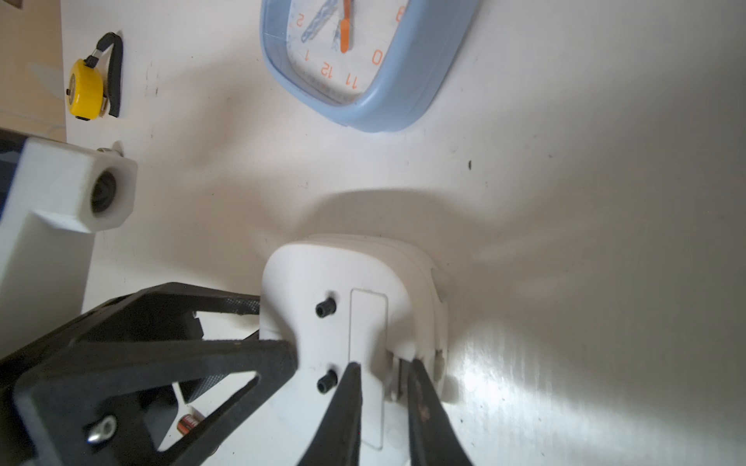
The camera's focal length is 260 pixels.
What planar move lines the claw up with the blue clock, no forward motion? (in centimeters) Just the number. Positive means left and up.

+0.2, +9.0

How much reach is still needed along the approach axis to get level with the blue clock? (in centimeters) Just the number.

4.8

